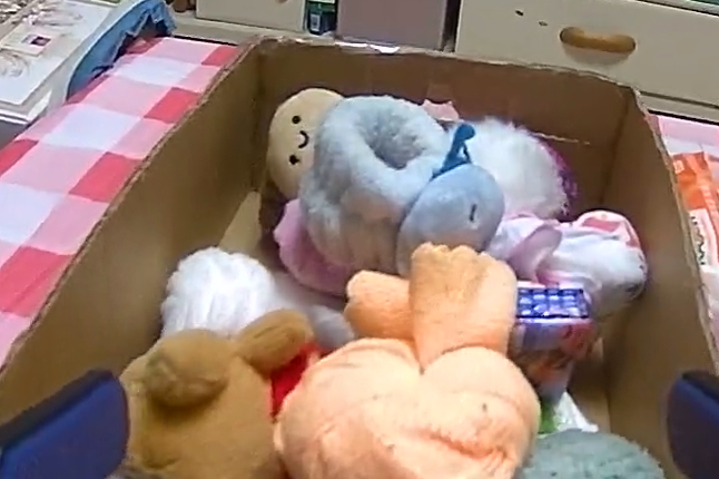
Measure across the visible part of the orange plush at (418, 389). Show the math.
True size ≈ 6.7 cm
Edges: (297, 389), (532, 389)
Size in the image = 532 − 297 = 235 px
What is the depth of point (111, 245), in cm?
28.4
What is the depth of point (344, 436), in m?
0.210
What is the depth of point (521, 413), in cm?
22.3
